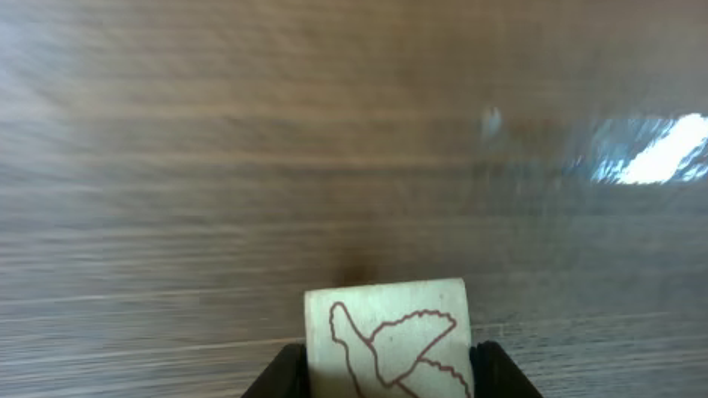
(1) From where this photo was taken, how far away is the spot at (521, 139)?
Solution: around 126 millimeters
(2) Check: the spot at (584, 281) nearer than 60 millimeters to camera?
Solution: nope
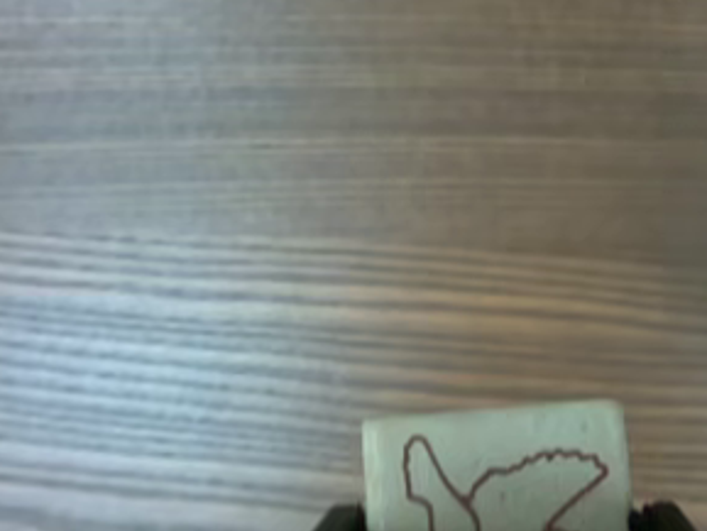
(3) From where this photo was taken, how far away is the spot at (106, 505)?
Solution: around 309 millimeters
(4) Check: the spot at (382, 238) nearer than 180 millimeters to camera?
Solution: nope
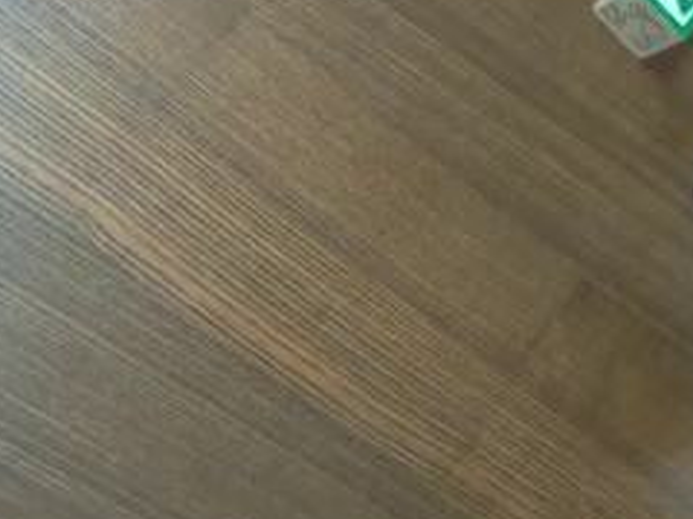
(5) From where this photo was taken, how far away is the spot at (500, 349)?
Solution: around 358 millimeters
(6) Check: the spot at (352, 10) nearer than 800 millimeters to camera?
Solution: yep
